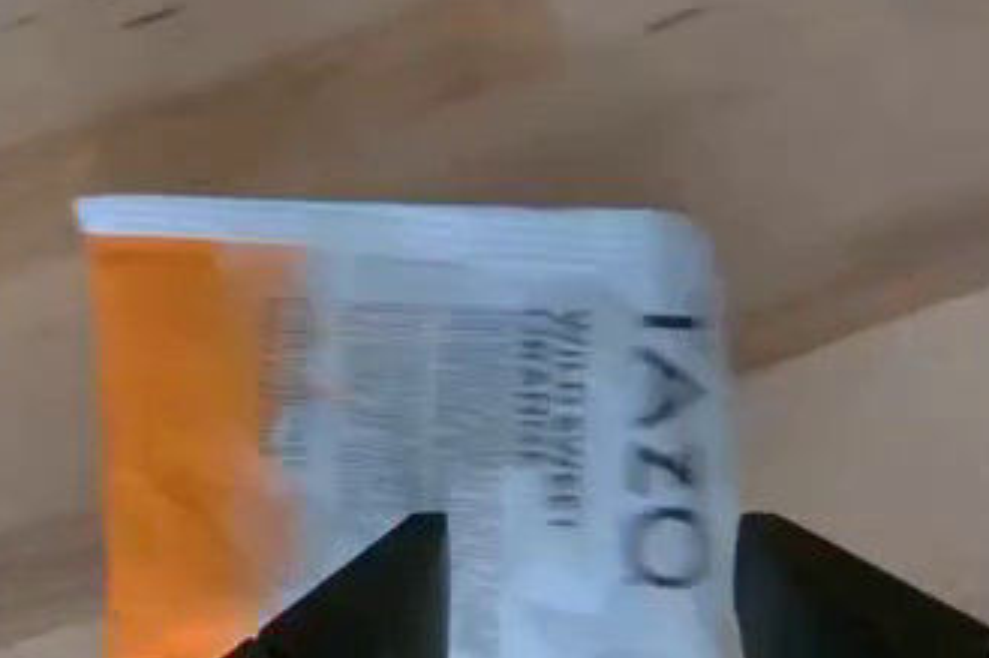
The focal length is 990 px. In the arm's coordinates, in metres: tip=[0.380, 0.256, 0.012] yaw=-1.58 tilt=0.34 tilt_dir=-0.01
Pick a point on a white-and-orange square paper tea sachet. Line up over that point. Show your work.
White-and-orange square paper tea sachet: at (410, 470)
Spot straight below the gripper: (602, 531)
Offset right in the image ≈ -0.024 m
Offset up in the image ≈ 0.008 m
Image right, in the arm's axes = (cos(yaw), sin(yaw)) = (cos(-1.58), sin(-1.58)) = (-0.009, -1.000)
Image up, in the arm's axes = (-sin(yaw), cos(yaw)) = (1.000, -0.009)
Move = offset right × image right + offset up × image up = -0.024 × (-0.009, -1.000) + 0.008 × (1.000, -0.009) = (0.008, 0.024) m
New position = tip + move = (0.380, 0.256) + (0.008, 0.024) = (0.388, 0.280) m
Length of the move = √(0.008² + 0.024²) = 0.025 m
Lined up already (within 0.02 m)? 0.025 ≥ 0.02, so no
